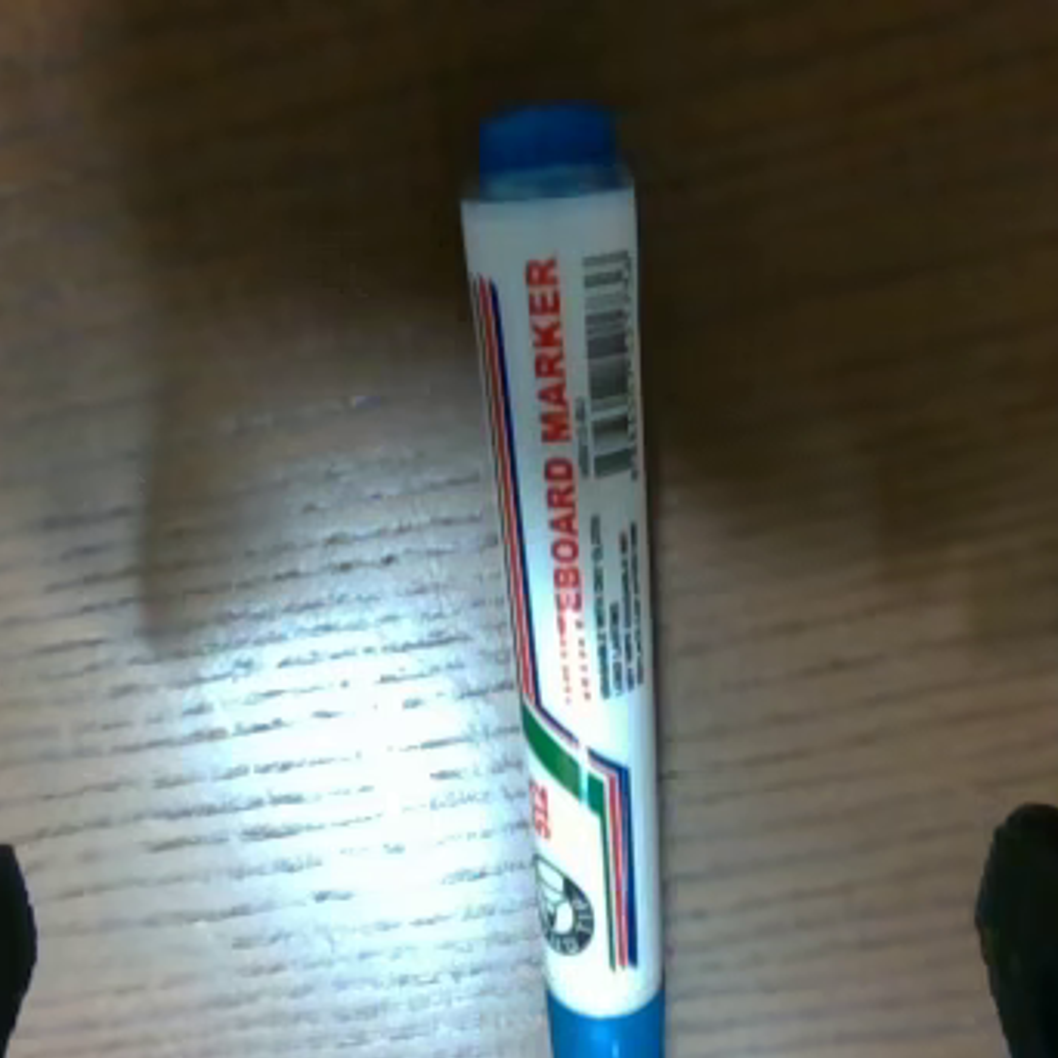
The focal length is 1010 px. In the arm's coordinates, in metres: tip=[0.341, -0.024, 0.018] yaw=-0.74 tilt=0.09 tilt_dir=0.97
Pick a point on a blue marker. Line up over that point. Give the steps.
Blue marker: at (552, 211)
Spot straight below the gripper: (473, 749)
Error right in the picture ≈ 0.006 m
Error up in the picture ≈ 0.064 m
Picture right, in the arm's axes = (cos(yaw), sin(yaw)) = (cos(-0.74), sin(-0.74)) = (0.738, -0.674)
Picture up, in the arm's axes = (-sin(yaw), cos(yaw)) = (0.674, 0.738)
Move = error right · picture right + error up · picture up = 0.006 · (0.738, -0.674) + 0.064 · (0.674, 0.738) = (0.048, 0.043) m
New position = tip + move = (0.341, -0.024) + (0.048, 0.043) = (0.389, 0.019) m
Distance to move = √(0.048² + 0.043²) = 0.064 m
Lined up before the move (within 0.02 m)? 0.064 ≥ 0.02, so no
